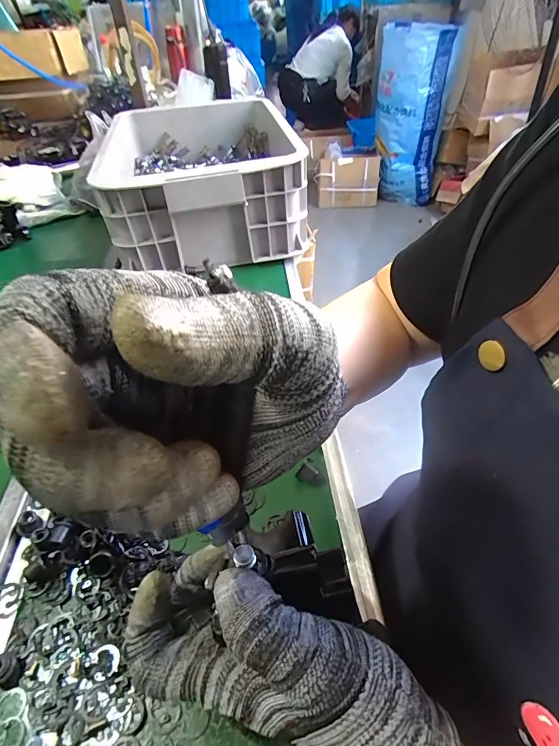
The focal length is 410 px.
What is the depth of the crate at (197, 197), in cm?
67.5
